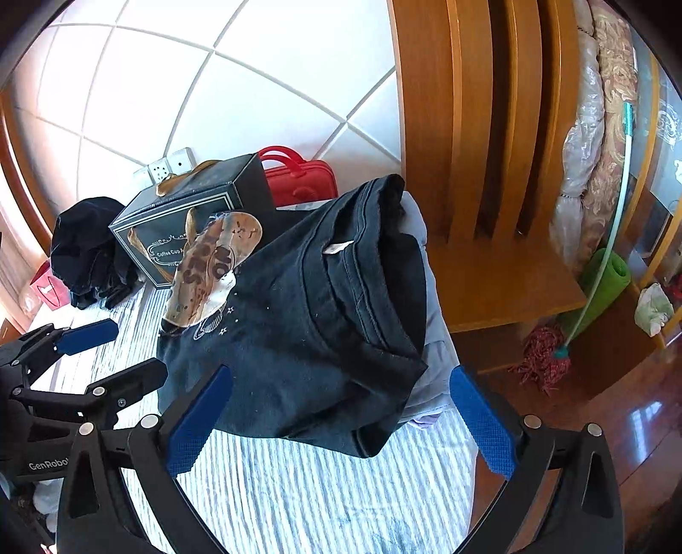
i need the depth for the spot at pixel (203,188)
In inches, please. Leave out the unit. 10.7
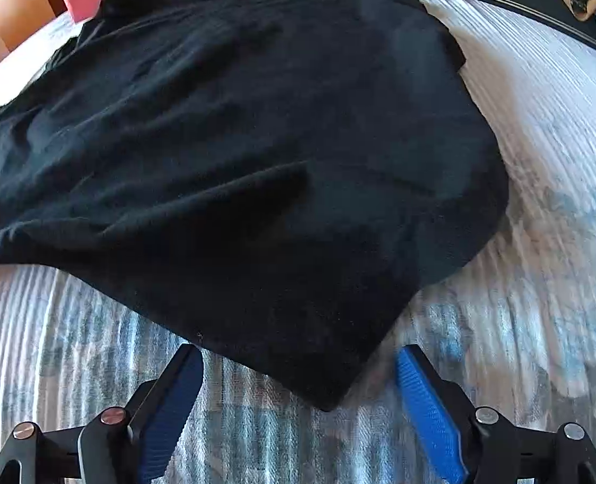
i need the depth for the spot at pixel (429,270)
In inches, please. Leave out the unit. 4.7
